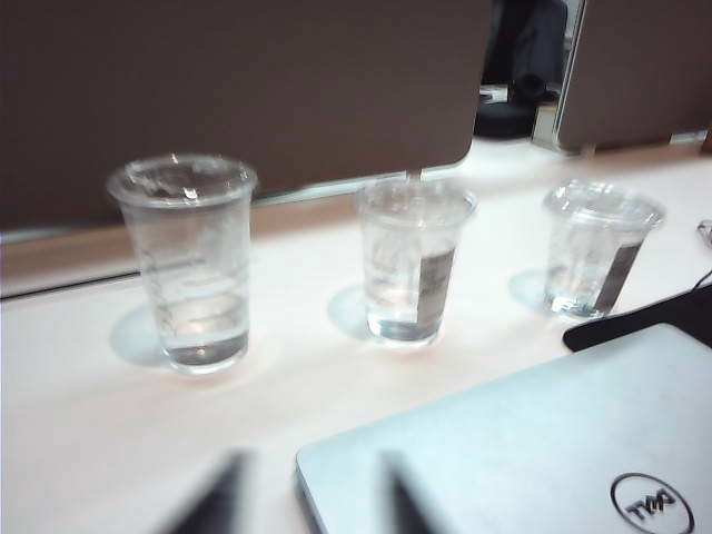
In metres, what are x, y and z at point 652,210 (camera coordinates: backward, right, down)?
(-0.438, 0.248, -0.050)

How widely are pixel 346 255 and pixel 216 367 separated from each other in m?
0.229

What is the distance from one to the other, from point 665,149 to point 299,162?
0.808 meters

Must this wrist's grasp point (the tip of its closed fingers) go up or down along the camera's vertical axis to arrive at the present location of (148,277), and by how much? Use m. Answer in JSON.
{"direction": "up", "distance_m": 0.032}

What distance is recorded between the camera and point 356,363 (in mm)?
405

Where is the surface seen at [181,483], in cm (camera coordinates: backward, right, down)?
(-30.1, -10.9, 12.7)

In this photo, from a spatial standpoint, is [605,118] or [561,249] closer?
[561,249]

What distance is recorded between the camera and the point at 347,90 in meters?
0.667

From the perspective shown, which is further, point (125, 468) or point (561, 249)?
point (561, 249)

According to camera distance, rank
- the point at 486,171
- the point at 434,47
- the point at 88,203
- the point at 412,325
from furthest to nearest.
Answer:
the point at 486,171 → the point at 434,47 → the point at 88,203 → the point at 412,325

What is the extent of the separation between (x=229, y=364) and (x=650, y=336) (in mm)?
336

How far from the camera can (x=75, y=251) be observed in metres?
0.559

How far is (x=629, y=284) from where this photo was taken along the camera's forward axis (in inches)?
21.15

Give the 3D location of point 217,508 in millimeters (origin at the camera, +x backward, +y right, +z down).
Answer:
(-79, -23, 37)

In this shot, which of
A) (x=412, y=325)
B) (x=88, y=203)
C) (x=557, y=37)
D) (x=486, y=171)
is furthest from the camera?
(x=557, y=37)

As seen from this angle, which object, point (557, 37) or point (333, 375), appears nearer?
point (333, 375)

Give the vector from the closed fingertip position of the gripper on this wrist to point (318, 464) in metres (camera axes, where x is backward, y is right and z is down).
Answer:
(-0.196, -0.018, 0.075)

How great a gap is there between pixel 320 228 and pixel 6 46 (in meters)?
0.366

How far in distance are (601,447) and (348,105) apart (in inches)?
20.54

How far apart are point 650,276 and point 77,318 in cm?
57.6

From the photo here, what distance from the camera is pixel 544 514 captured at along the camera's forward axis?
266 mm

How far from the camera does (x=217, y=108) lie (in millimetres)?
600

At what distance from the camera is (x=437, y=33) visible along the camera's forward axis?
0.687m

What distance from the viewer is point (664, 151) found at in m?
1.044

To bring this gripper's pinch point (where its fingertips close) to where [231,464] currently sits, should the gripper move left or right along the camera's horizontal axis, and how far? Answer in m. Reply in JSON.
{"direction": "left", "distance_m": 0.073}

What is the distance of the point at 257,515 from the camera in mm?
284

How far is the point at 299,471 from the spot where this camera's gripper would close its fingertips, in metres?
0.211
